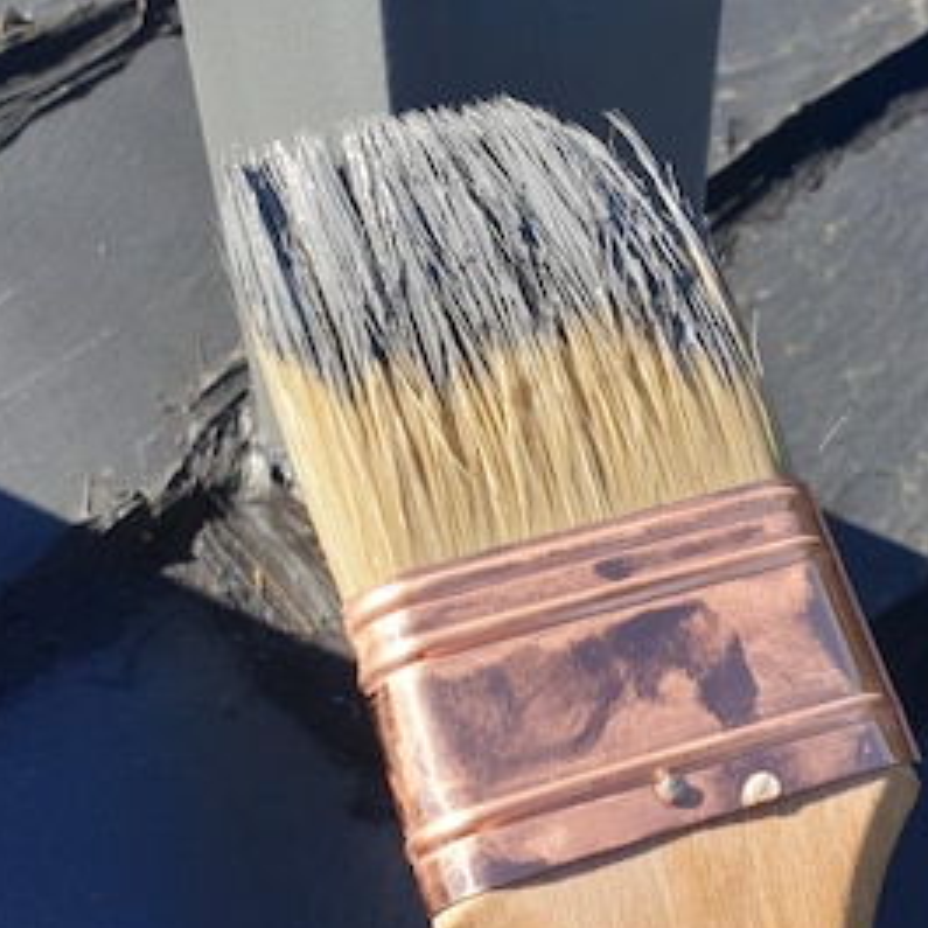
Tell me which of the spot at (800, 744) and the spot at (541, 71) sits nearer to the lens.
the spot at (800, 744)

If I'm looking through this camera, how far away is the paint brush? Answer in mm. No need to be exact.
That's 389 mm.

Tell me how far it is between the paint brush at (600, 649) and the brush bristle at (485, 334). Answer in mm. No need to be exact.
Looks like 49 mm.

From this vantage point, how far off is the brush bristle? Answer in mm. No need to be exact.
412 mm or so.

